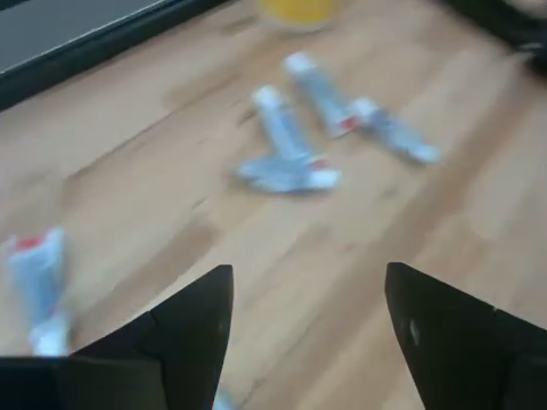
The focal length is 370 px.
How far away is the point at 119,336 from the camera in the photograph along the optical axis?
0.209ft

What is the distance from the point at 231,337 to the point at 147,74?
0.903 feet

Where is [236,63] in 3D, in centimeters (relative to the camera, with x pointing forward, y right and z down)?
(40.9, -4.1, -15.7)

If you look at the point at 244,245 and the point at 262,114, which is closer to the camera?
the point at 244,245

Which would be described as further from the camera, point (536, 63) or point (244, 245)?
point (536, 63)

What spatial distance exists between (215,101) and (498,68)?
1.221 feet

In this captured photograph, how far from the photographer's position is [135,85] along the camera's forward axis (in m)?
0.373

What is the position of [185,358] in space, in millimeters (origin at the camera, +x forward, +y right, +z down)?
(65, -16, 27)

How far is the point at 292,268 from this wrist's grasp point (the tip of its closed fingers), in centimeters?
20.0

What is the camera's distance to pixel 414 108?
1.365 ft

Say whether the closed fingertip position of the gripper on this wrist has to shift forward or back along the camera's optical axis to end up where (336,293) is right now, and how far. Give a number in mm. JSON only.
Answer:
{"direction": "forward", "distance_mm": 193}

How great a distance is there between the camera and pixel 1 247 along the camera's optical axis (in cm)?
28.0

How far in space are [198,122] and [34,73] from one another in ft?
0.513

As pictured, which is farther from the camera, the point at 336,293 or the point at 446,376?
the point at 336,293

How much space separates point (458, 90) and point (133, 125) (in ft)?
1.224

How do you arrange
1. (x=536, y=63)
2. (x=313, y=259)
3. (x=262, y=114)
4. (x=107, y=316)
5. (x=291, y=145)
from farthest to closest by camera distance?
(x=536, y=63) → (x=262, y=114) → (x=291, y=145) → (x=313, y=259) → (x=107, y=316)

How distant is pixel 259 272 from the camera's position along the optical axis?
30.0cm

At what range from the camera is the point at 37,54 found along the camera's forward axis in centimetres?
36.1

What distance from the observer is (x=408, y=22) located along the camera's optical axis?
0.492 m

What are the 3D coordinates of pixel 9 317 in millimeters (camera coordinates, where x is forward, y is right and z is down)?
(259, -185, 79)

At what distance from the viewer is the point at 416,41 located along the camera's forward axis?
475mm

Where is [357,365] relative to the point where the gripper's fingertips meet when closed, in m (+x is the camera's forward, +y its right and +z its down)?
(0.168, 0.052, 0.102)

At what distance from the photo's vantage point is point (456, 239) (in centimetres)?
34.3

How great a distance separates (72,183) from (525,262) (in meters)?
0.416

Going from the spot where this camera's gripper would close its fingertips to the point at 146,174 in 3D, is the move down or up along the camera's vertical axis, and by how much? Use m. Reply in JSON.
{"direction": "up", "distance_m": 0.047}

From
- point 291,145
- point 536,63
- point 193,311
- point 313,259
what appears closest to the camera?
point 193,311

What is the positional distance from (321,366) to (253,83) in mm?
286
